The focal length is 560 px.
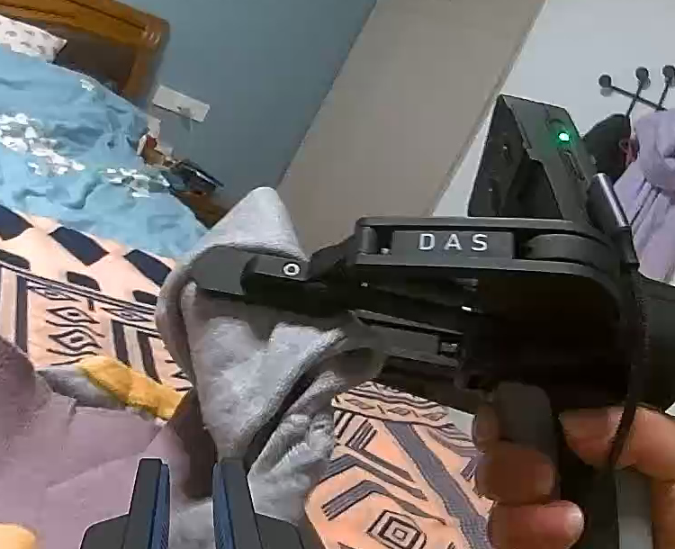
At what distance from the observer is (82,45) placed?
1.819 m

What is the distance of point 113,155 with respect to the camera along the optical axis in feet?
4.875

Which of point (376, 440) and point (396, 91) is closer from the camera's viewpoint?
point (376, 440)

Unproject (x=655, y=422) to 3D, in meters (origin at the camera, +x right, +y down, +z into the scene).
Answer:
(0.110, 0.044, 0.160)

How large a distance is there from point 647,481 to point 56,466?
270mm

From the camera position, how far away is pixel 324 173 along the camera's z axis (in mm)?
2512

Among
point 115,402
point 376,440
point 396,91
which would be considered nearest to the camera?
point 115,402

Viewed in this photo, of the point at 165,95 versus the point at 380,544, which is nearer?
the point at 380,544

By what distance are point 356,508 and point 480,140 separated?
1768mm

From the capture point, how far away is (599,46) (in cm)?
165.7

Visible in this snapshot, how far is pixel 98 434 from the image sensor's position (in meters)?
0.281

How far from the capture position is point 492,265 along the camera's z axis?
15.7 cm

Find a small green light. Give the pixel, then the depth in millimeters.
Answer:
(563,138), 201 millimeters

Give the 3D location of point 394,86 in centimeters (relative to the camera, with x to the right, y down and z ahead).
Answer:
(27.8, -80.7, 232.0)

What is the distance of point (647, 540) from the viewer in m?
0.155

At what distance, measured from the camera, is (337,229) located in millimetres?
2371

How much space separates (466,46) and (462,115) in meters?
0.318

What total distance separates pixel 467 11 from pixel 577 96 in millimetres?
680
